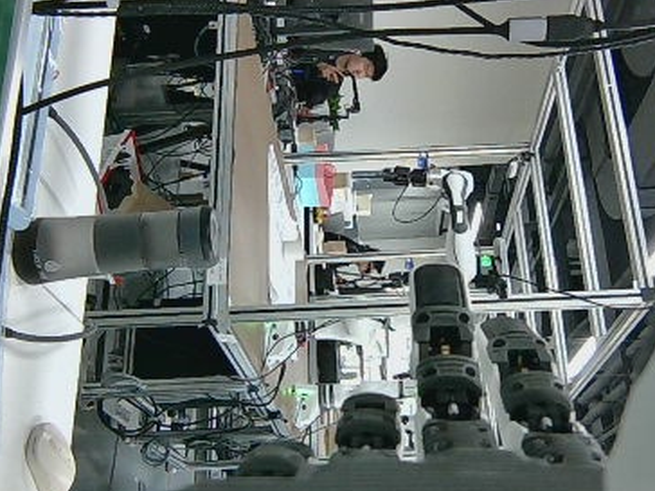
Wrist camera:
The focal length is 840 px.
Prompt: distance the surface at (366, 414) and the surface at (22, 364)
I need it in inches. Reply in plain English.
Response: Best guess: 33.9 inches.

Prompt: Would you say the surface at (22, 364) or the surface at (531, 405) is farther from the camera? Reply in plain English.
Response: The surface at (22, 364) lies farther out.

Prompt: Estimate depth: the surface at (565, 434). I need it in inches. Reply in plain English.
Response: Depth: 7.8 inches.

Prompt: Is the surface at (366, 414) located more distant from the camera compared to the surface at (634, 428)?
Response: yes

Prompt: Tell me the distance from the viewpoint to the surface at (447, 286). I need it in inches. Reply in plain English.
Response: About 9.6 inches from the camera.

